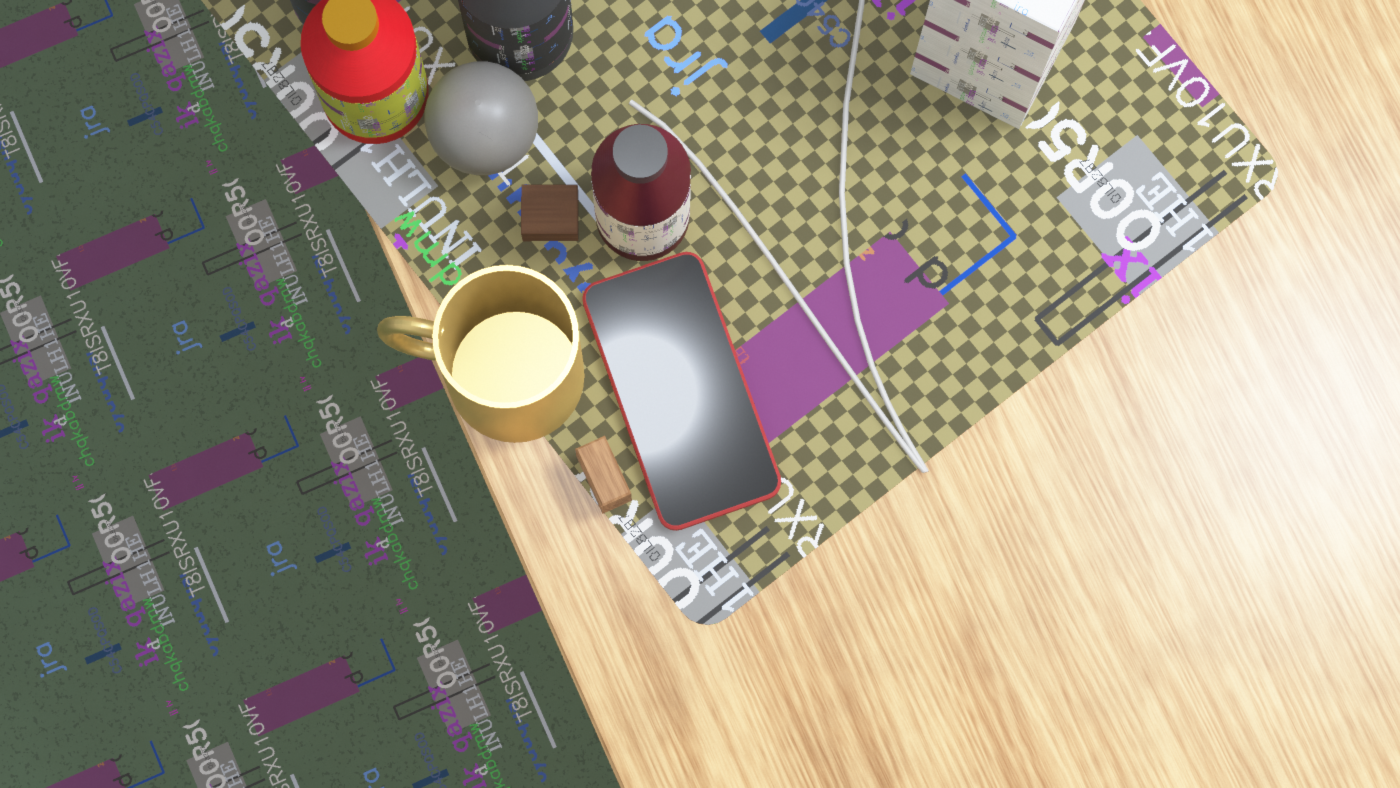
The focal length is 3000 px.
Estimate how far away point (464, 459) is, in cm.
242.6
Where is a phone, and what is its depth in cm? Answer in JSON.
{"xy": [681, 391], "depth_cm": 175.7}
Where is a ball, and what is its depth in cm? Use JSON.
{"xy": [481, 118], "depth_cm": 172.7}
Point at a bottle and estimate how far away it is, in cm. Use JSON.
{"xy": [641, 191], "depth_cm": 166.3}
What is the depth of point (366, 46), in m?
1.670
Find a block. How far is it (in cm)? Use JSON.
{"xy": [603, 474], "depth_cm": 172.6}
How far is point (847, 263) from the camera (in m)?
1.777
